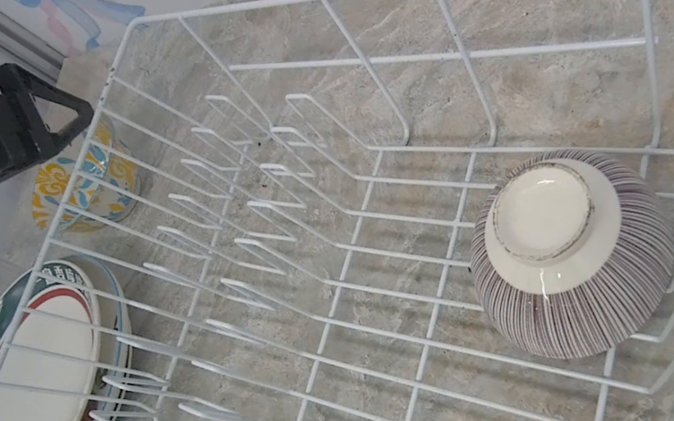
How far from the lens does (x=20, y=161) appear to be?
1.529 feet

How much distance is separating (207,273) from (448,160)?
0.793 feet

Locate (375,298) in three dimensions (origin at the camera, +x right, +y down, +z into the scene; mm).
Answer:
(30, 61, 401)

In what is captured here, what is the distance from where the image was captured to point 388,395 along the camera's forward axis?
0.36 m

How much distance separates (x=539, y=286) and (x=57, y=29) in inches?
29.90

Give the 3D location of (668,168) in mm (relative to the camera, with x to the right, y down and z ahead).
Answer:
(199, -25, 307)

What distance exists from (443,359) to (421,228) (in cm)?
9.5

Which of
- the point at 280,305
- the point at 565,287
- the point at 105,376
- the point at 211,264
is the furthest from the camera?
the point at 211,264

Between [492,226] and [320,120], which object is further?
[320,120]

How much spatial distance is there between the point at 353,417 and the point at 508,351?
118 millimetres

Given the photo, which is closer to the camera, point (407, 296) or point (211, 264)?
point (407, 296)

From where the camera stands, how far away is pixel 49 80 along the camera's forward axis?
0.87 m

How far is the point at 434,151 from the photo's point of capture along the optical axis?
1.382 ft

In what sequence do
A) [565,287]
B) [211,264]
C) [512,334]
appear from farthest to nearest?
[211,264]
[512,334]
[565,287]

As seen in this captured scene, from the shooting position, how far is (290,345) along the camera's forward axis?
42.1 centimetres

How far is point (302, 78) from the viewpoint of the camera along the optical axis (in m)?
0.55

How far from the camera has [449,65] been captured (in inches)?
17.61

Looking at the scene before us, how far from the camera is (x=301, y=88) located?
0.55m

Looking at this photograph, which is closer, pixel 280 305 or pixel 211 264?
pixel 280 305

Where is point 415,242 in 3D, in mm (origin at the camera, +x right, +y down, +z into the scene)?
(58, 23, 399)

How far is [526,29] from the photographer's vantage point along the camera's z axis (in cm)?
41.4

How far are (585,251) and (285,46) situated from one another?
0.41 metres

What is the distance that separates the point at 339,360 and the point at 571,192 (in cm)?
20.9
